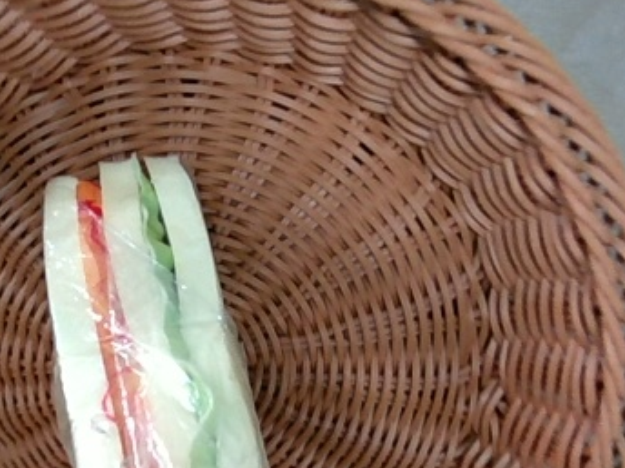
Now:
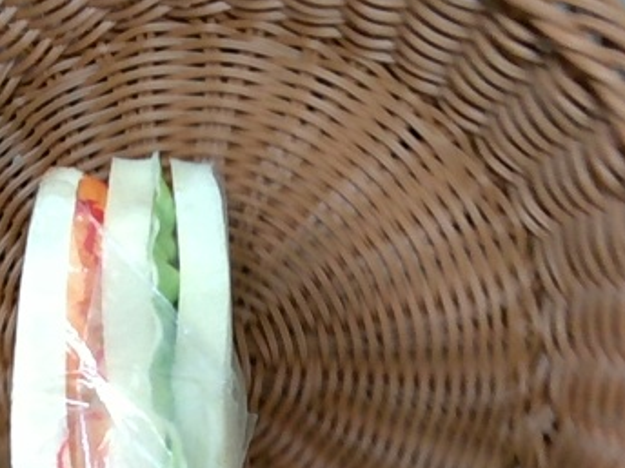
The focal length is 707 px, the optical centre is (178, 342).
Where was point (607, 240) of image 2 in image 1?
[540, 242]
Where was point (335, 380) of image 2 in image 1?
[308, 374]
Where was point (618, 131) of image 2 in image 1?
[544, 155]
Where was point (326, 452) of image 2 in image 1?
[305, 438]
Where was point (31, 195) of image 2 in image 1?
[14, 225]
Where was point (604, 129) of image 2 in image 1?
[532, 152]
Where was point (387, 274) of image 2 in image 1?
[349, 278]
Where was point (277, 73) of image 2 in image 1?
[235, 100]
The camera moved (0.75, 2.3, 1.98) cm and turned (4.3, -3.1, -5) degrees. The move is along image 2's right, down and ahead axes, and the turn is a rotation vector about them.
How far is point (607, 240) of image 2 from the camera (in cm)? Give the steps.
In image 1: (540, 242)
Lens distortion: small
With the camera's turn undone = (540, 242) rotated by (-4.3, 3.1, 5) degrees = (593, 328)
Disparity in y = 328 − 240 = 88 px
Pixels from centre = 328 − 342 = -14 px
Depth = (focal length × move down − pixels from centre × move ahead) ÷ disparity = (707 × 2.3 − (-14) × 1.98) ÷ 88 = (1626.1 − (-27.72)) ÷ 88 = 1653.82 ÷ 88 = 18.8 cm
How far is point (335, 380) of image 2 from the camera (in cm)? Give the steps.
In image 1: (308, 374)
Lens distortion: small
With the camera's turn undone = (308, 374) rotated by (-4.3, 3.1, 5) degrees = (343, 441)
Disparity in y = 441 − 380 = 61 px
Pixels from centre = 441 − 342 = 99 px
Depth = (focal length × move down − pixels from centre × move ahead) ÷ disparity = (707 × 2.3 − 99 × 1.98) ÷ 61 = (1626.1 − 196.02) ÷ 61 = 1430.08 ÷ 61 = 23.4 cm
